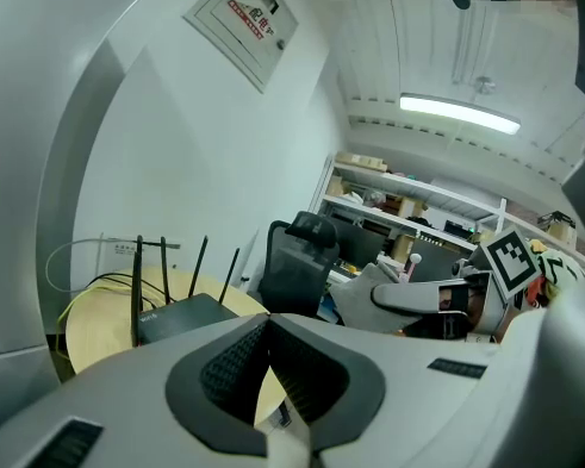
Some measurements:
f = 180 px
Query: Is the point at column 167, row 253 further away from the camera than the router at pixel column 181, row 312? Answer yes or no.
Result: yes
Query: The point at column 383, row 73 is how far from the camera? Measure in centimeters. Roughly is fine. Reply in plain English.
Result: The z-distance from the camera to the point at column 383, row 73 is 156 centimeters.
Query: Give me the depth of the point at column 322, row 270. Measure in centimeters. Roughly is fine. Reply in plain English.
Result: The point at column 322, row 270 has a depth from the camera of 123 centimeters.
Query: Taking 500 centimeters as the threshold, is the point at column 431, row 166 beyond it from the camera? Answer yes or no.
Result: no
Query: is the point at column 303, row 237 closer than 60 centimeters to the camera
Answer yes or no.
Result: no
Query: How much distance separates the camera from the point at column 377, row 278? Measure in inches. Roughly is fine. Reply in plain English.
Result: The z-distance from the camera to the point at column 377, row 278 is 9 inches.
